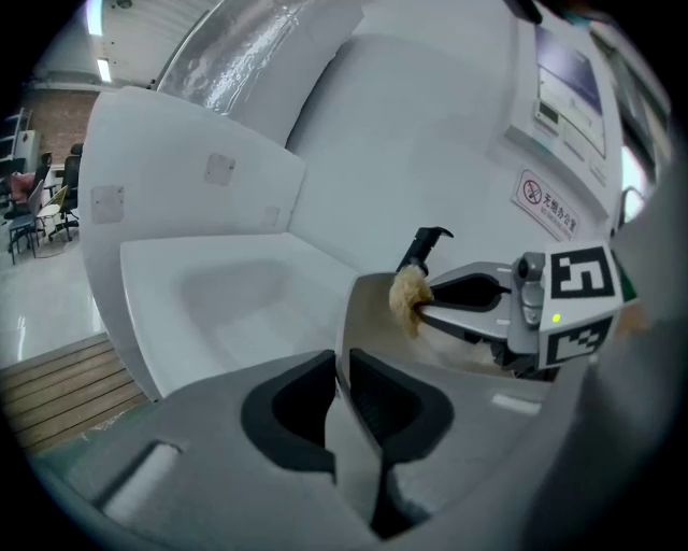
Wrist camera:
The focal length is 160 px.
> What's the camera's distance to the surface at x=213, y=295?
0.175 m.
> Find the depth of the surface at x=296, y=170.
It's about 0.413 m away.
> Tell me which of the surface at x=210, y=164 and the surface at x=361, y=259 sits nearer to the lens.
The surface at x=210, y=164 sits closer.
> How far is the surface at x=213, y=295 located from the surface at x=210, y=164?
0.251 m
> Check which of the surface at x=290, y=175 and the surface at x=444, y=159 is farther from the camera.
The surface at x=290, y=175 lies farther out.
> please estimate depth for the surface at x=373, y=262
Its depth is about 0.427 m.
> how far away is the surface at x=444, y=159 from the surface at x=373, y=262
Somewhere around 0.324 m.
